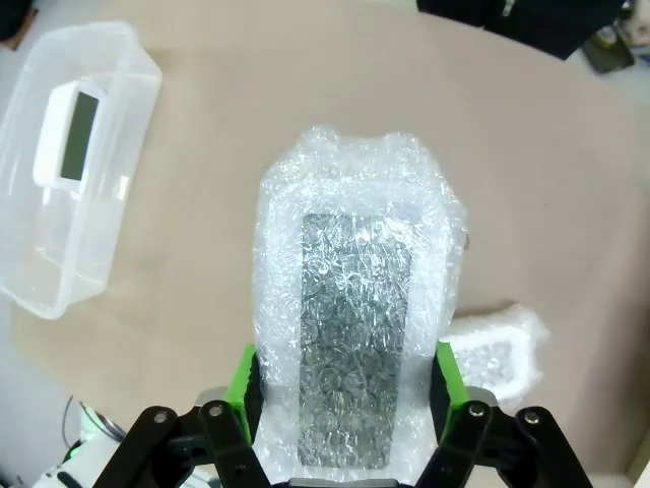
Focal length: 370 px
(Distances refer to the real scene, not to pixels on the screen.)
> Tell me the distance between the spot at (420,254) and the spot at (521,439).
6.5 centimeters
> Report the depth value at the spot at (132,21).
I'd say 39.9 centimeters.
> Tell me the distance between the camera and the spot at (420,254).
Its depth is about 11.4 centimeters.
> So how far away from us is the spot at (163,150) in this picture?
That's 39.0 centimeters.
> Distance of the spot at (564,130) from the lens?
The camera is 32.2 centimeters from the spot at (564,130).
